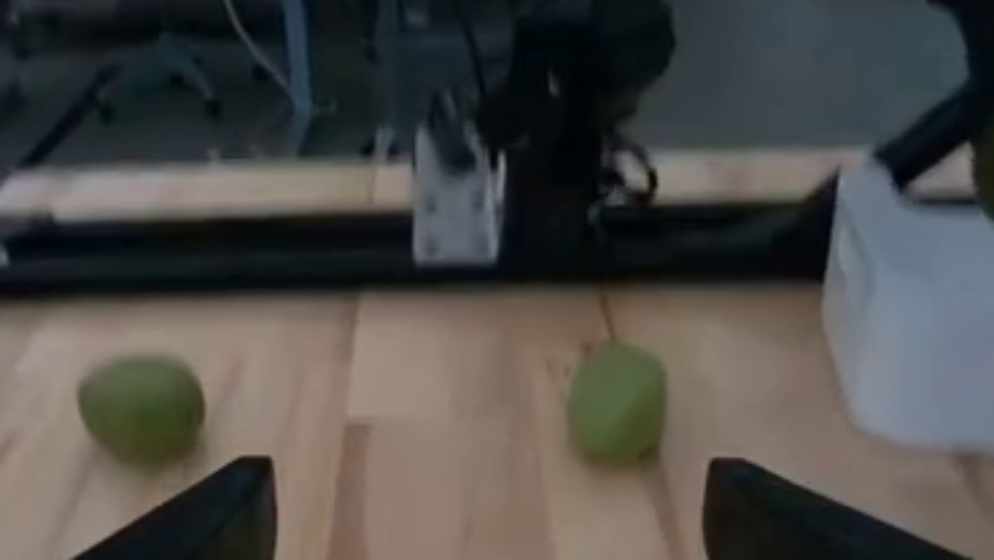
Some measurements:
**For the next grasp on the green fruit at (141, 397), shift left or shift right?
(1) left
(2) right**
(1)

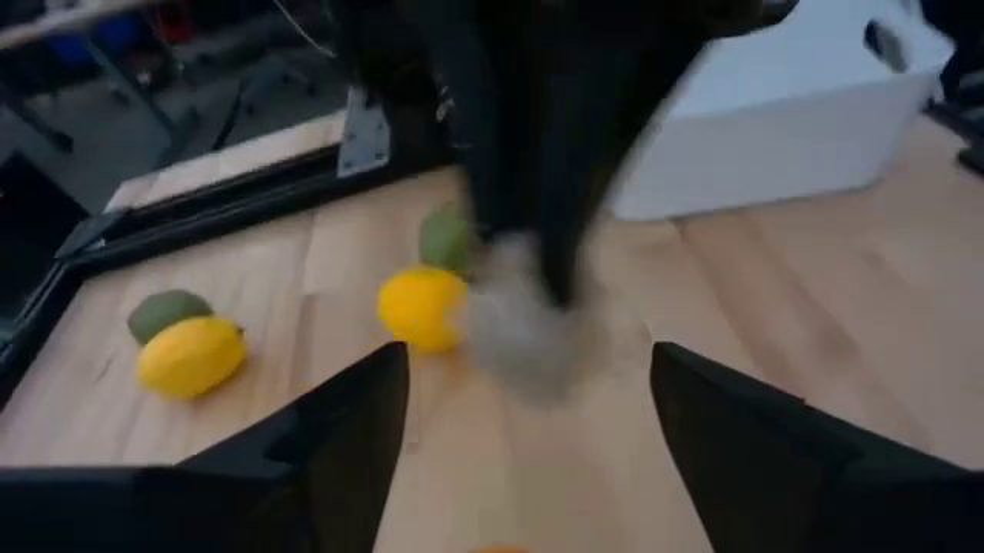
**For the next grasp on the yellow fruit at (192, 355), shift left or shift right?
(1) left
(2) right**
(1)

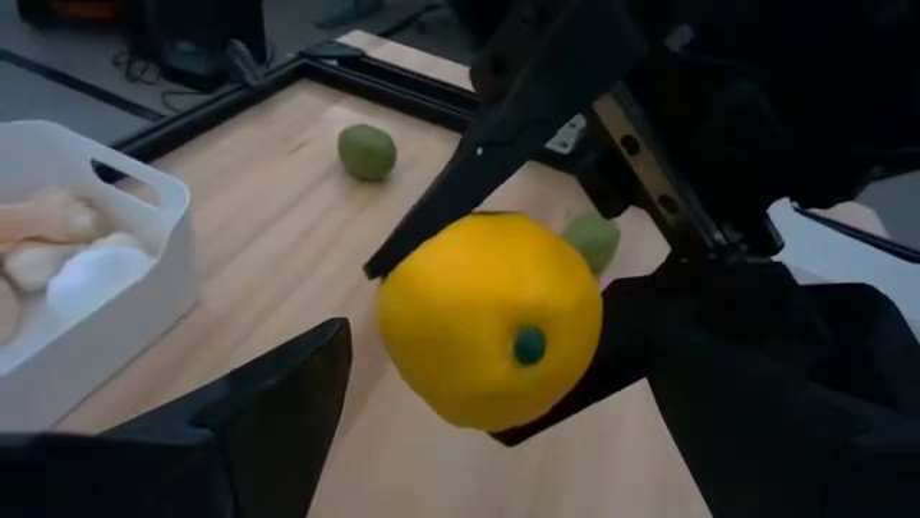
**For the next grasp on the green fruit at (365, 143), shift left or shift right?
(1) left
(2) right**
(1)

